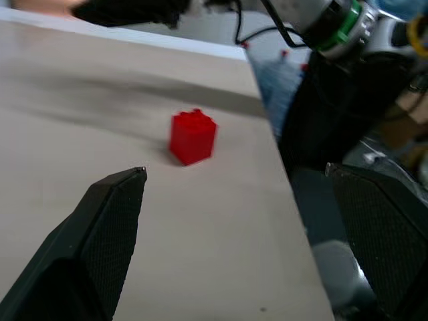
Q1. How far from the camera would you say the spot at 200,9 is in millimetres? Roughly is fine. Reply in plain English.
A1. The camera is separated from the spot at 200,9 by 276 mm.

Q2. Camera distance of the spot at 378,36 in millimetres? Roughly is fine. Reply in plain English.
A2. From the lens, the spot at 378,36 is about 280 mm away.

Q3. Measure the red cube located at 192,137 to the spot at 377,19, straight line. Use millimetres. Roughly is fine. Reply in plain English.
A3. The red cube located at 192,137 and the spot at 377,19 sit about 246 mm from each other.

Q4. Let me know the depth of the spot at 377,19. Use millimetres. Roughly is fine. Reply in plain English.
A4. From where the picture was taken, the spot at 377,19 is about 285 mm away.

Q5. camera to the spot at 175,106 distance pls
Use millimetres. Roughly is fine. Reply in plain English.
A5. The z-distance from the camera to the spot at 175,106 is 325 mm.

Q6. How far into the scene is the spot at 369,221, counting from the camera in millimetres? Roughly is fine. Reply in plain English.
A6. The distance between the lens and the spot at 369,221 is 76 mm.

Q7. The red cube located at 192,137 is how far from the camera in millimetres? Roughly is fine. Reply in plain English.
A7. The red cube located at 192,137 is at a depth of 224 mm.

Q8. What's the spatial distance between the spot at 361,66 and the spot at 200,9 in millimetres? Roughly is fine. Reply in plain English.
A8. Straight-line distance, the spot at 361,66 to the spot at 200,9: 191 mm.

